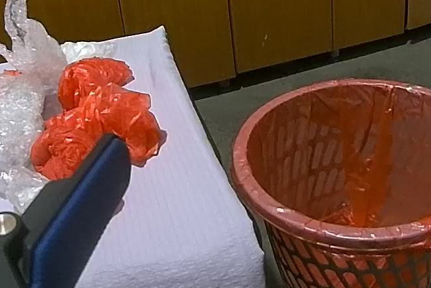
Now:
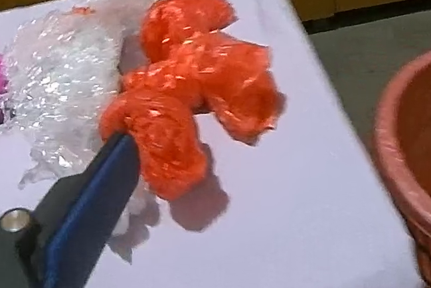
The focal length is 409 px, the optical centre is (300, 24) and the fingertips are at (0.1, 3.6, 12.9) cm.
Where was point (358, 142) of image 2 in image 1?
[215, 159]
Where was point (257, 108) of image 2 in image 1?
[144, 140]
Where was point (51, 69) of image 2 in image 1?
out of view
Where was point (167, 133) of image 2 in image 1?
[79, 153]
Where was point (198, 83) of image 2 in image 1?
[101, 124]
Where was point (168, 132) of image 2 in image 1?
[79, 153]
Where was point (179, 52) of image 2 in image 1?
[86, 101]
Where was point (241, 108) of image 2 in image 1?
[131, 139]
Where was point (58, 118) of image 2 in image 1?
[1, 148]
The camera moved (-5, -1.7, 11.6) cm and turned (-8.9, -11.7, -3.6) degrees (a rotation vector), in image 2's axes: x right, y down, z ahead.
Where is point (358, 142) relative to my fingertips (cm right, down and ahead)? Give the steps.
Match in image 1: (215, 159)
Lens distortion: too large to triangulate
Estimated depth ≈ 28.8 cm
Right of the camera ≈ 4.2 cm
Down from the camera ≈ 8.6 cm
Offset = (right, down, depth) − fingertips = (4.2, 8.6, 28.8) − (0.1, 3.6, 12.9) = (4.1, 5.0, 15.9) cm
Between the fingers? no
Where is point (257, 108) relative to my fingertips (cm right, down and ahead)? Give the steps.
Match in image 1: (144, 140)
Lens distortion: too large to triangulate
Estimated depth ≈ 32.4 cm
Right of the camera = (x − centre x) × depth ÷ focal length = (257 − 300) × 32.4 ÷ 409 = -3.4 cm
Down from the camera = (y − centre y) × depth ÷ focal length = (108 − 24) × 32.4 ÷ 409 = 6.7 cm
Offset = (right, down, depth) − fingertips = (-3.4, 6.7, 32.4) − (0.1, 3.6, 12.9) = (-3.5, 3.1, 19.5) cm
Between the fingers? no
